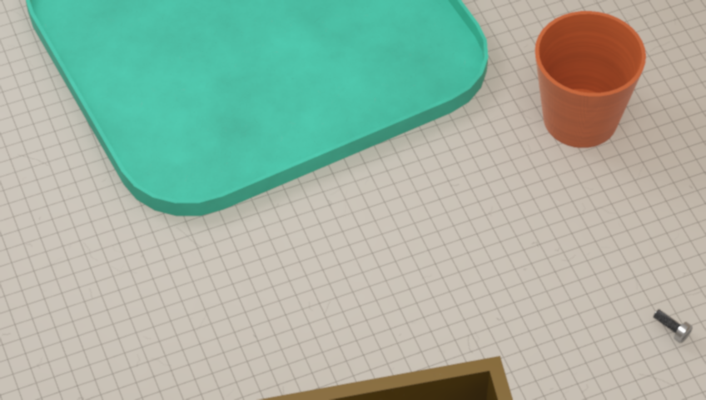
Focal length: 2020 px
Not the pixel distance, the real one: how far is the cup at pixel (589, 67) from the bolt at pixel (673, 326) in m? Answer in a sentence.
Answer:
The distance is about 0.23 m.
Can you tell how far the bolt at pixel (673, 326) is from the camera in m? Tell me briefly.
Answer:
1.42 m or so.
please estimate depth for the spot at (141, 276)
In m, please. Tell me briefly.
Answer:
Looks like 1.46 m.
